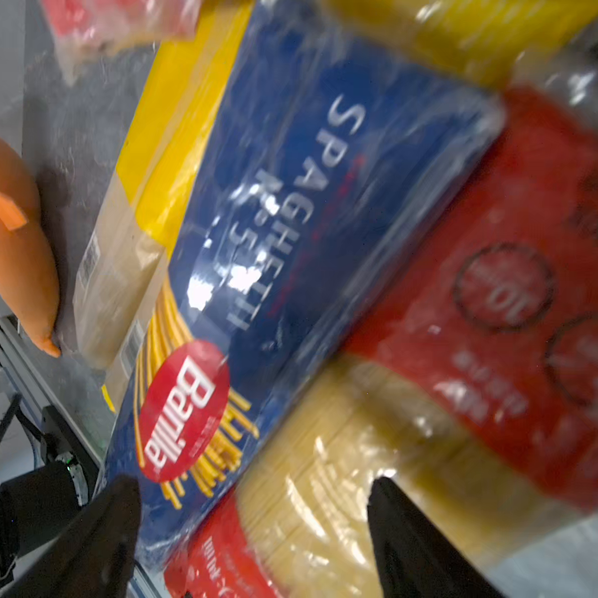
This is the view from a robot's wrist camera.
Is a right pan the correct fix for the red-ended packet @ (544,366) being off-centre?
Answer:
Yes.
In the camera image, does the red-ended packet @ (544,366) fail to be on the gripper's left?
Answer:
Yes.
